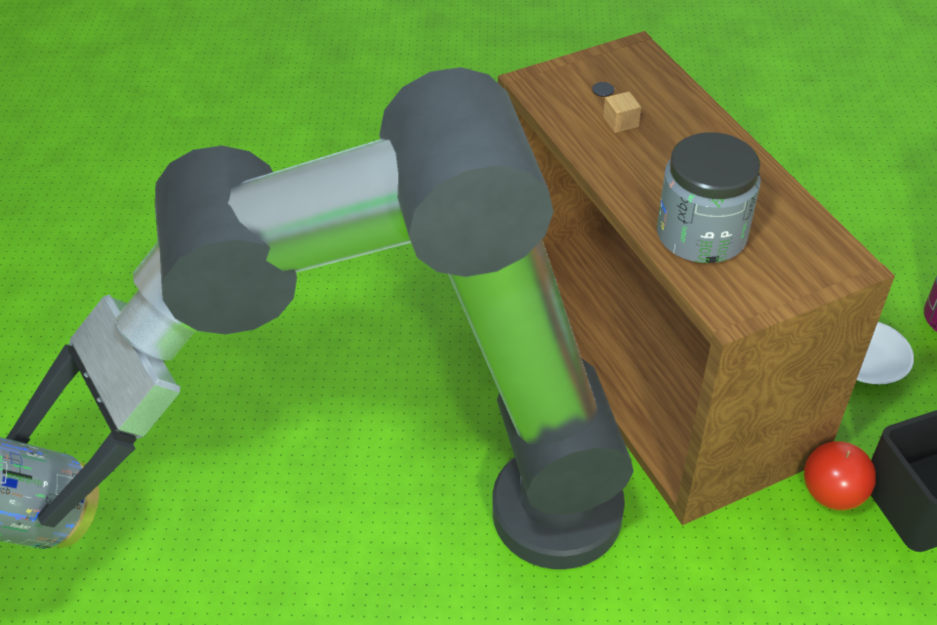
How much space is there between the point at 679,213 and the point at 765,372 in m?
0.177

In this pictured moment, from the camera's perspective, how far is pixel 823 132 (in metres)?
1.720

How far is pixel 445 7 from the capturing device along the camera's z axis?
6.389 ft

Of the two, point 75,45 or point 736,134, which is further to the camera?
point 75,45

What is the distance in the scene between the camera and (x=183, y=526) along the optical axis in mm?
1282

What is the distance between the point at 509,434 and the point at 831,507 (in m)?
0.370

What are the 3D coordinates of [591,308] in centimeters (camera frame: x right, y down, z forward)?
(15.4, -0.5, 146.9)

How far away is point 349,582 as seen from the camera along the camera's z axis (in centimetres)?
123.4

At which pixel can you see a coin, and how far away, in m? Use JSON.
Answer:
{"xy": [603, 89], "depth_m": 1.303}

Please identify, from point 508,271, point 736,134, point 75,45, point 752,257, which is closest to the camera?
point 508,271

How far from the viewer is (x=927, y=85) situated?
179.2 centimetres

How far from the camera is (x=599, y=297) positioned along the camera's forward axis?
1.481m

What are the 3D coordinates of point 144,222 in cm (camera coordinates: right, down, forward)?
(-44.2, -12.3, 160.7)

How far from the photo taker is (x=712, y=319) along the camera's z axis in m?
1.075

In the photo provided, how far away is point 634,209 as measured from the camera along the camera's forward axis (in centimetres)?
117.5

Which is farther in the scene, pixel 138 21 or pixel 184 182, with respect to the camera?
pixel 138 21

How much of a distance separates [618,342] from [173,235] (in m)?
0.652

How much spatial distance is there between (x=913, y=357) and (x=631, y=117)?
0.470 meters
